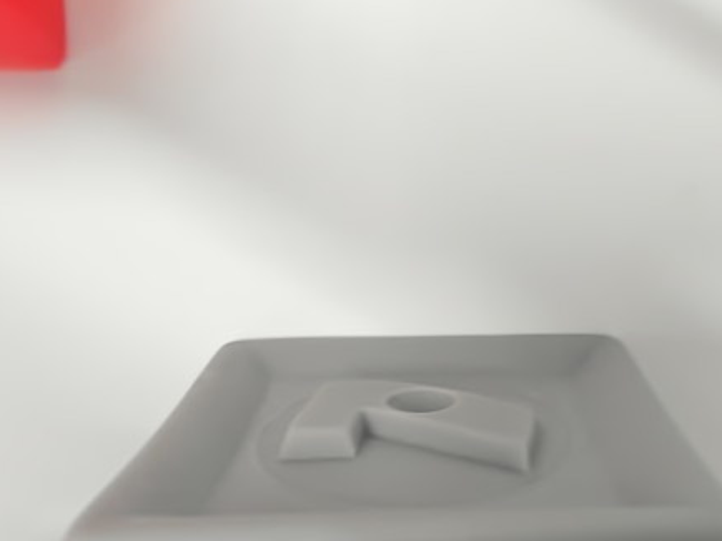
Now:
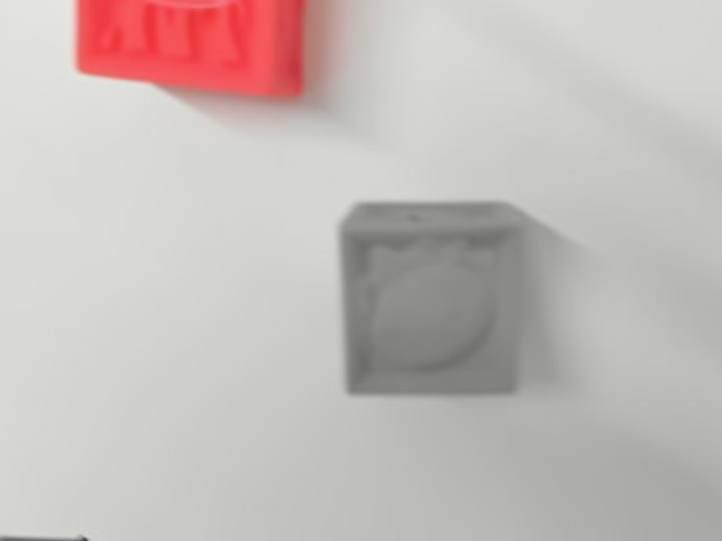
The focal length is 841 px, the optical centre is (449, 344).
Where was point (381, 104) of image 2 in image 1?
[287, 93]
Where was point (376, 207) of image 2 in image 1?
[284, 357]
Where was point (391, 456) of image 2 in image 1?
out of view
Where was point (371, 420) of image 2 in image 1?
out of view
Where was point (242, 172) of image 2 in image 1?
out of view
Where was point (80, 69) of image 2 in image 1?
out of view
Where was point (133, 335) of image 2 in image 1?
out of view
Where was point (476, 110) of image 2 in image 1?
[543, 109]
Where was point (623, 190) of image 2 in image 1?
out of view
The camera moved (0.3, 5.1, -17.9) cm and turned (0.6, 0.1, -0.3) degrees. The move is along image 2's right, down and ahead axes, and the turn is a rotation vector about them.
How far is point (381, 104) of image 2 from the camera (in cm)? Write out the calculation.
Match in image 1: (287, 93)
Lens distortion: small
Without the rotation = (287, 93) rotated by (-0.6, -0.1, 0.3) degrees = (287, 102)
Parallax in x = 287 − 381 = -94 px
Pixels from centre = 287 − 449 = -162 px
Depth = (focal length × move right − pixels from centre × move ahead) ÷ parallax = (841 × 0.3 − (-162) × (-17.9)) ÷ (-94) = (252.3 − 2899.8) ÷ (-94) = -2647.5 ÷ (-94) = 28.2 cm
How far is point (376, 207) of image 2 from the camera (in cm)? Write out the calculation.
Match in image 1: (284, 357)
Lens distortion: small
Without the rotation = (284, 357) rotated by (-0.6, -0.1, 0.3) degrees = (282, 365)
Parallax in y = 365 − 207 = 158 px
Pixels from centre = 365 − 344 = 21 px
Depth = (focal length × move down − pixels from centre × move ahead) ÷ parallax = (841 × 5.1 − 21 × (-17.9)) ÷ 158 = (4289.1 − (-375.9)) ÷ 158 = 4665 ÷ 158 = 29.5 cm
